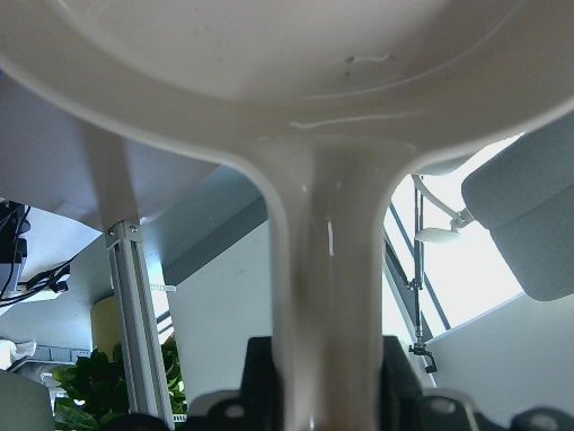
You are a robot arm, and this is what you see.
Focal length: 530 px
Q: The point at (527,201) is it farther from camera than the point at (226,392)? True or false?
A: True
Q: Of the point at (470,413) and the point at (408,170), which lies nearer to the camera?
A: The point at (470,413) is in front.
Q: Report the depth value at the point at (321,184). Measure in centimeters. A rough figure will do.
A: Close to 15cm.
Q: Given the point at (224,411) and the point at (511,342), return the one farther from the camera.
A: The point at (511,342) is further away.
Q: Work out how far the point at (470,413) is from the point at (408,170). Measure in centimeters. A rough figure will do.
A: That's roughly 6cm.
